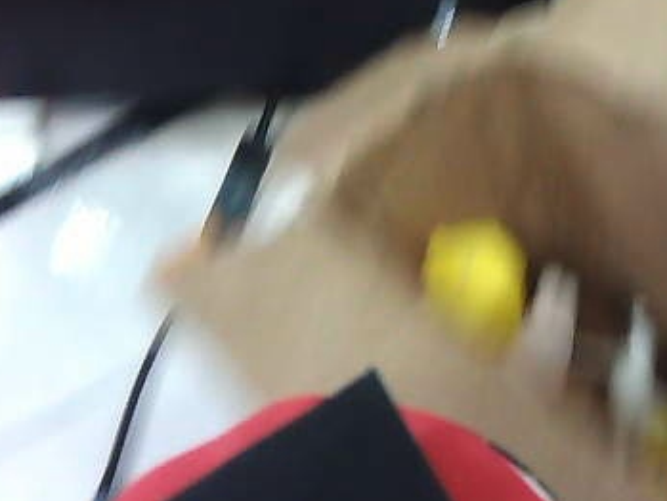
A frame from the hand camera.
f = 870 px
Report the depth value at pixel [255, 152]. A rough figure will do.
54 cm
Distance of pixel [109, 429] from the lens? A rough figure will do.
43 cm
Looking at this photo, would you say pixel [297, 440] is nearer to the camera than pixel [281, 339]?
yes
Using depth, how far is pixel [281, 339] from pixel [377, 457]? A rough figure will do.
19 cm
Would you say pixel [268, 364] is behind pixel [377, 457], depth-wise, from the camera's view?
yes
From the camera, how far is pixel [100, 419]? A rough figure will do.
44 cm
